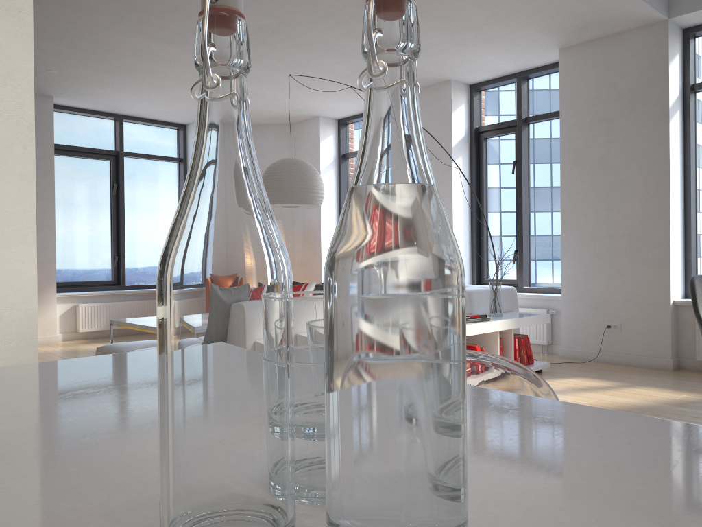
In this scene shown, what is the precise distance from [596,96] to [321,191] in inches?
107

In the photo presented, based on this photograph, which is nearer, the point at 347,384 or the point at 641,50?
the point at 347,384

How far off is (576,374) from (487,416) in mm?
4965

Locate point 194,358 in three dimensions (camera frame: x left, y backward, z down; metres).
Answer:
(0.07, -0.27, 0.04)

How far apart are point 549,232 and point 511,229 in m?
0.47

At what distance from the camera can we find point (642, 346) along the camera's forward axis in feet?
17.6

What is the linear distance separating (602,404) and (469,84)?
14.1 ft

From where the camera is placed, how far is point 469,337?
16.3 feet

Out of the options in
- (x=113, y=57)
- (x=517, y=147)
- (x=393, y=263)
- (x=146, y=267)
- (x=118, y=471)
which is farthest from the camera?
(x=146, y=267)

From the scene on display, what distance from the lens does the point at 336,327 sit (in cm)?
26

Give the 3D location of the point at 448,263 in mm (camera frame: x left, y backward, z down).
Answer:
(-41, -257, 0)

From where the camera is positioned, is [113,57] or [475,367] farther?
[113,57]

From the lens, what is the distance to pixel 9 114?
5.67 feet

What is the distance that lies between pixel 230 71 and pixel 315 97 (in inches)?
296

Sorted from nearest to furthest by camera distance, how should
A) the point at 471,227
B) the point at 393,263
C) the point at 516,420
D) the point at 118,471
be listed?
the point at 393,263 < the point at 118,471 < the point at 516,420 < the point at 471,227

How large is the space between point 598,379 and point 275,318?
509cm

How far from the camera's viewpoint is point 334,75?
6.67 m

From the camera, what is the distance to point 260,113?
8.35 meters

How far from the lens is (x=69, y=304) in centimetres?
767

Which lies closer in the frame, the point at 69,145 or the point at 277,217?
the point at 69,145

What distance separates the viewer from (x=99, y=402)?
0.60m

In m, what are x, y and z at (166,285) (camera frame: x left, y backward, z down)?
(0.08, -0.27, 0.01)

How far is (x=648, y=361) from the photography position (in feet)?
17.5
